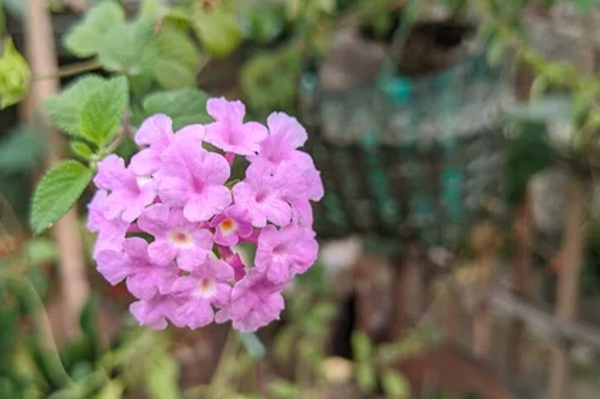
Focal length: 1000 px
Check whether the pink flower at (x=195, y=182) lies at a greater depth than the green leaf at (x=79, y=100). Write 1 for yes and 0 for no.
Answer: 0
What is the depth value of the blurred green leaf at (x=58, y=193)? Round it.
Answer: 0.15 m
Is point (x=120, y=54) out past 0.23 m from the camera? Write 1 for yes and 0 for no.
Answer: 0
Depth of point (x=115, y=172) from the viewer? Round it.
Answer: 0.14 m
